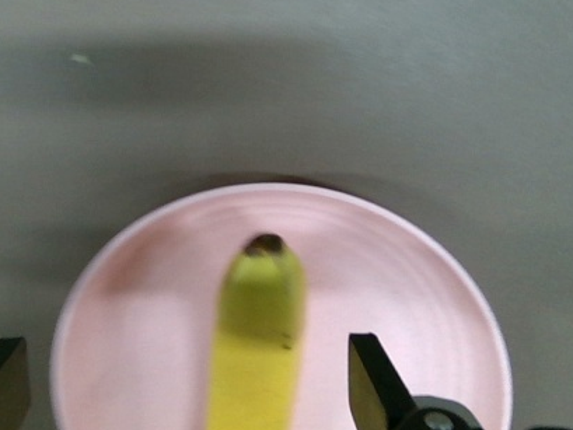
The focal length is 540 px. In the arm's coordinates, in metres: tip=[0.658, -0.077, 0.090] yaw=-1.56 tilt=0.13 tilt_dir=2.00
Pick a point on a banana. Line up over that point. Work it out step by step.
Banana: at (254, 374)
Going straight down, the gripper lands at: (220, 250)
Offset right in the picture: about 0.015 m
Offset up in the picture: about -0.056 m
Picture right, in the arm's axes = (cos(yaw), sin(yaw)) = (cos(-1.56), sin(-1.56)) = (0.011, -1.000)
Picture up, in the arm's axes = (-sin(yaw), cos(yaw)) = (1.000, 0.011)
Move = offset right * picture right + offset up * picture up = 0.015 * (0.011, -1.000) + (-0.056) * (1.000, 0.011) = (-0.056, -0.016) m
New position = tip + move = (0.658, -0.077) + (-0.056, -0.016) = (0.602, -0.093) m
Distance to move = sqrt((-0.056)^2 + (-0.016)^2) = 0.058 m
Already lined up (within 0.02 m)? 0.058 >= 0.02, so no
